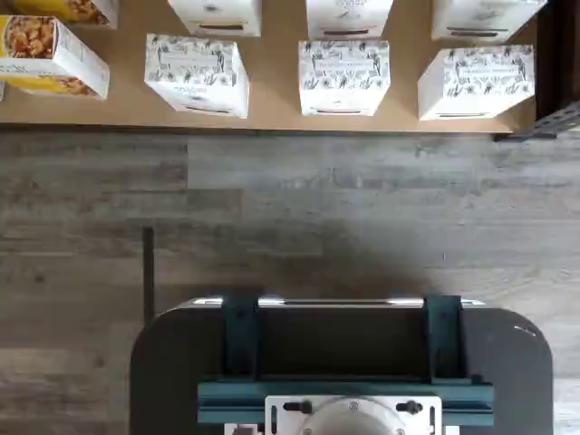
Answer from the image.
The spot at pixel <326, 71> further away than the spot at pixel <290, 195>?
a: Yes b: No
b
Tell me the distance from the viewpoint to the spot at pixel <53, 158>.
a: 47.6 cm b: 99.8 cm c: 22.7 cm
b
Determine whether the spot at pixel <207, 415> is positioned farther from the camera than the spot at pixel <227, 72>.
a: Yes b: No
b
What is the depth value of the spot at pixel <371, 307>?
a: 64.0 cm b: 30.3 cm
a
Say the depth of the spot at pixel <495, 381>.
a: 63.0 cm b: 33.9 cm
a
